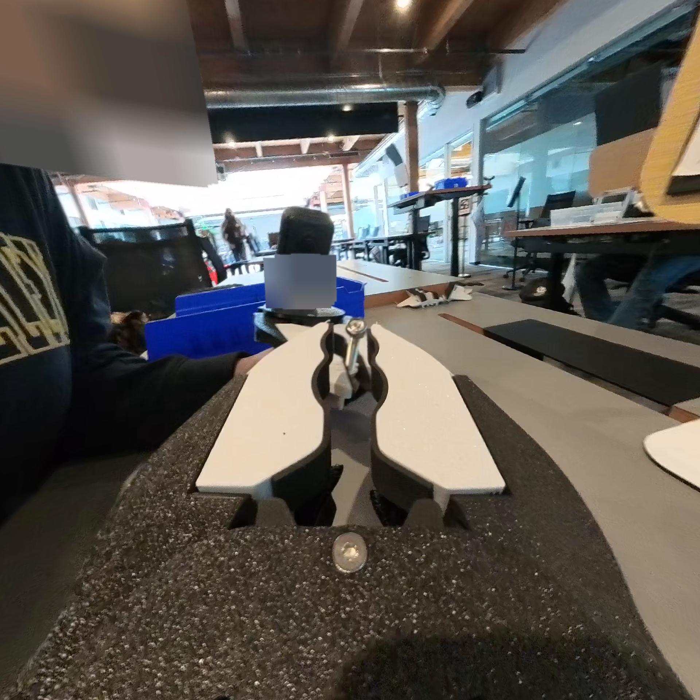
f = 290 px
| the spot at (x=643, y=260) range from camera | 1.60 m. |
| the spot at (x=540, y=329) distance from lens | 0.45 m. |
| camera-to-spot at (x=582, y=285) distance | 1.88 m. |
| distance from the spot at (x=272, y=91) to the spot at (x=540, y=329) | 4.82 m. |
